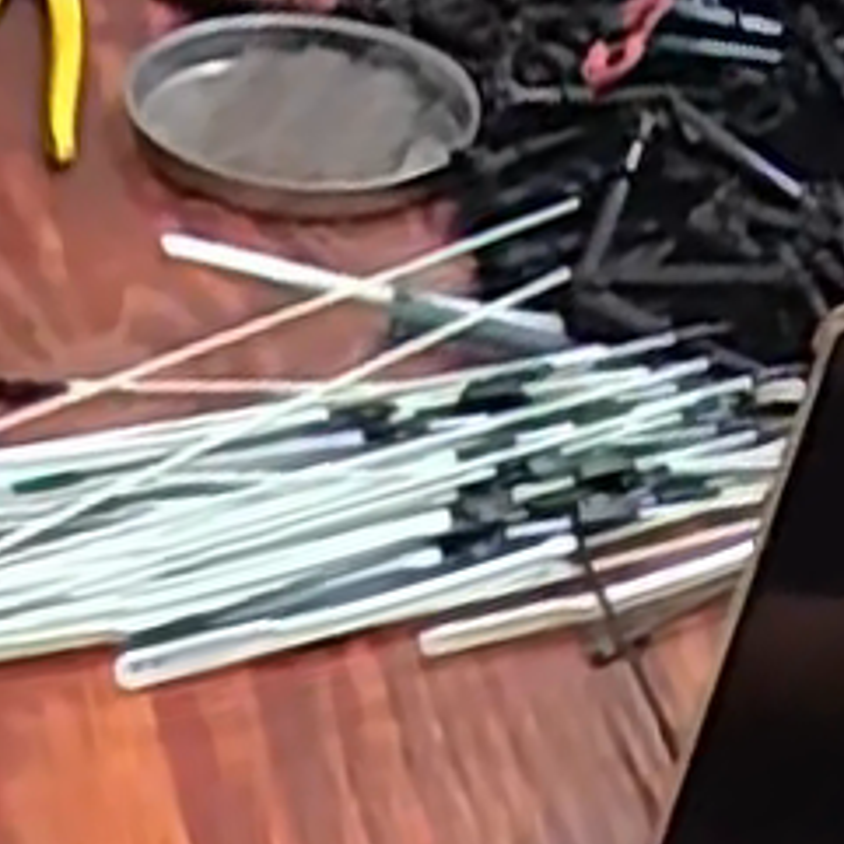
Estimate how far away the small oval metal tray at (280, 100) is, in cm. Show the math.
Opposite edges: (125, 113), (481, 113)
True span ≈ 13.9 cm
Span in pixels = 481 - 125 = 356 px
Focal length ≈ 2180 px
Distance = focal length * true span / span in pixels = 2180 * 13.9 / 356 = 85.1 cm
